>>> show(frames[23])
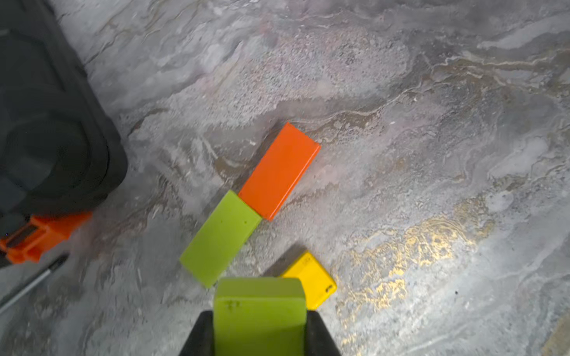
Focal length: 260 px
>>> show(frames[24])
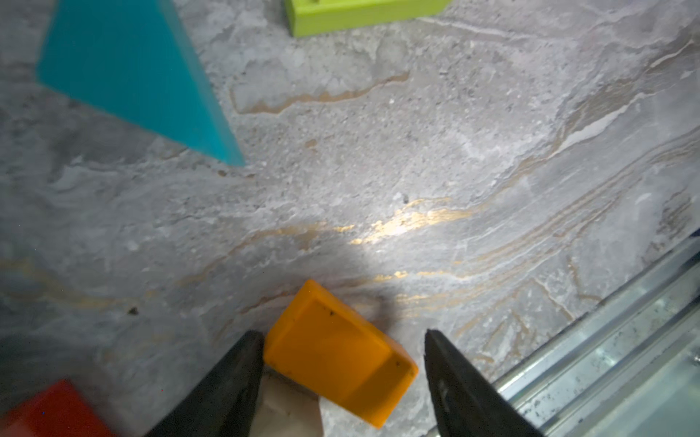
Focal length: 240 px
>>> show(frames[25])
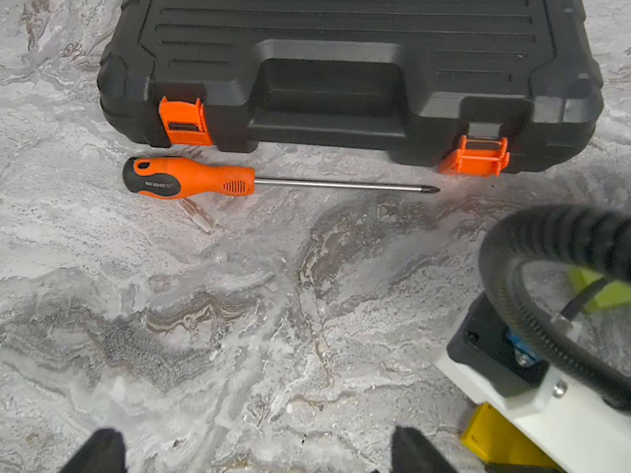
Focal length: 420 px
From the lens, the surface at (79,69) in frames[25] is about 40.2 centimeters away.
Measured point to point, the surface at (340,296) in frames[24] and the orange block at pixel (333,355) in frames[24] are 2.2 centimeters apart.
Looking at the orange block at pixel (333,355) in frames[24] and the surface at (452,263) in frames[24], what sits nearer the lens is the orange block at pixel (333,355) in frames[24].
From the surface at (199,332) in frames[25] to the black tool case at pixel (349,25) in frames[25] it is 24.6 centimeters.
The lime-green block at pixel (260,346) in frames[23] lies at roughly 8.0 centimeters from the camera.
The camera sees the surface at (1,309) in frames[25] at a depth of 30.9 centimeters.
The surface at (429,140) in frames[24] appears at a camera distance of 10.3 centimeters.
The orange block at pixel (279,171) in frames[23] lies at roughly 18.0 centimeters from the camera.
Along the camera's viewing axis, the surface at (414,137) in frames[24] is 10.1 centimeters out.
